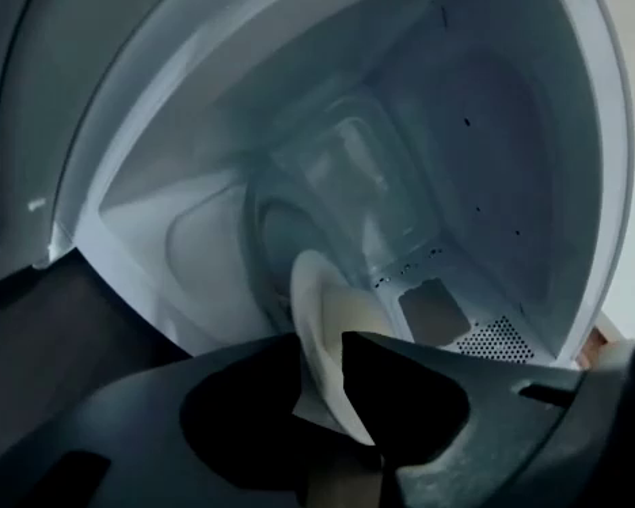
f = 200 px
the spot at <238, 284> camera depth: 0.111 m
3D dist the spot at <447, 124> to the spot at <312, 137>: 0.187 m
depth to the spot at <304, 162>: 0.298 m
